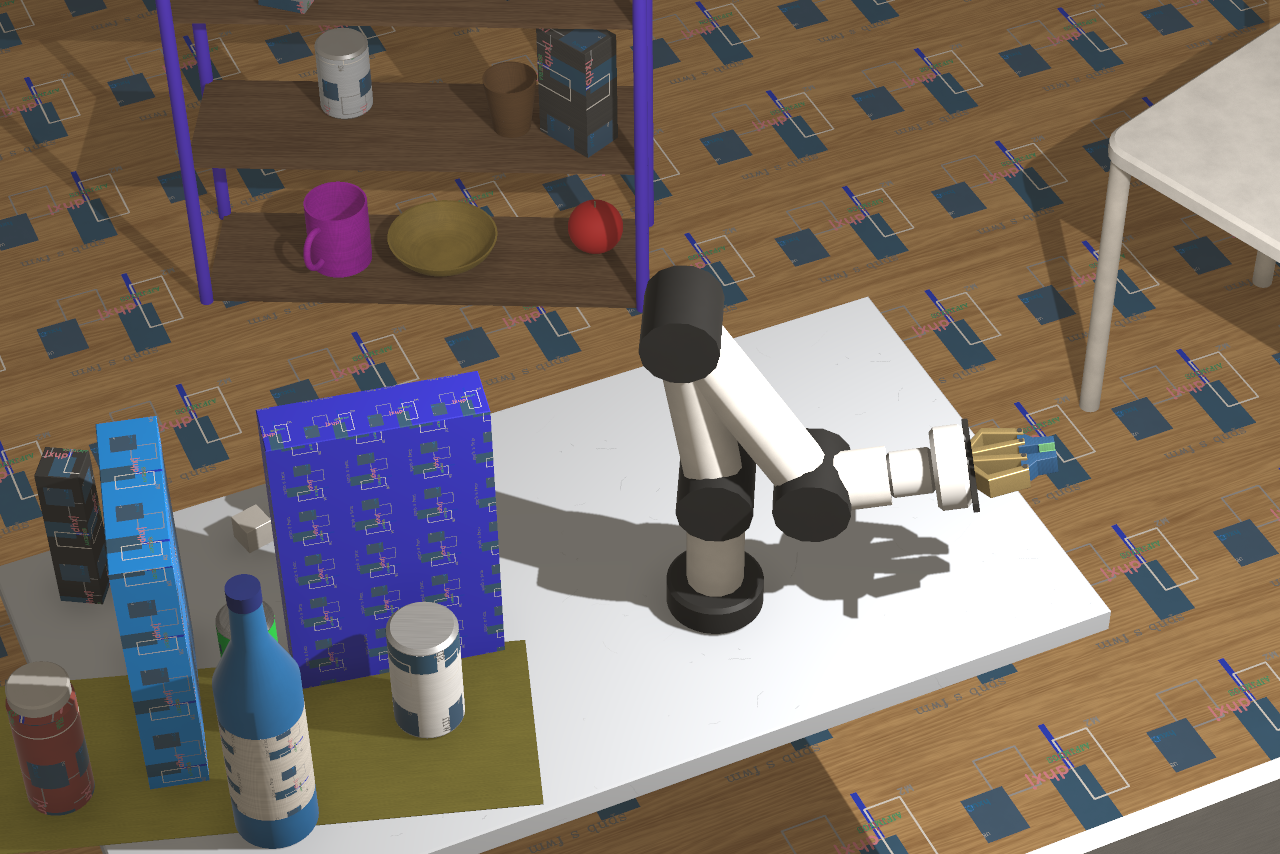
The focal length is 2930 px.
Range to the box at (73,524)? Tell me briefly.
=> Depth: 276 centimeters.
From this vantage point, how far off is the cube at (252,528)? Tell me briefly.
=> Roughly 287 centimeters from the viewpoint.
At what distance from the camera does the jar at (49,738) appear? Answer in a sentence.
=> The depth is 256 centimeters.
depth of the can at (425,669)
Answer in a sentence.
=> The depth is 264 centimeters.
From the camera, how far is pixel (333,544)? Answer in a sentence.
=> It's about 263 centimeters away.
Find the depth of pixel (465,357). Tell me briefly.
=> Estimated at 413 centimeters.
